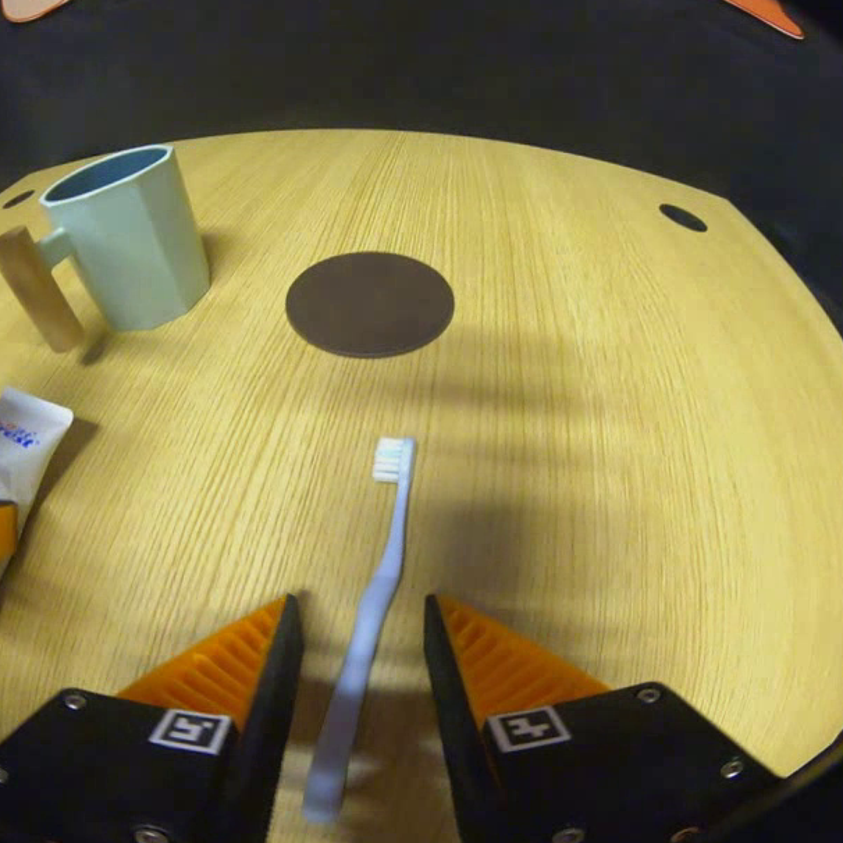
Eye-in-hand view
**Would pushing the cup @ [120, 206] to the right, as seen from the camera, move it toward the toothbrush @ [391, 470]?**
yes

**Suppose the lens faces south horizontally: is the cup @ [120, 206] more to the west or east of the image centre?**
east

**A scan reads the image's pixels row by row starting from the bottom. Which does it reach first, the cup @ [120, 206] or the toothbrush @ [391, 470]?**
the toothbrush

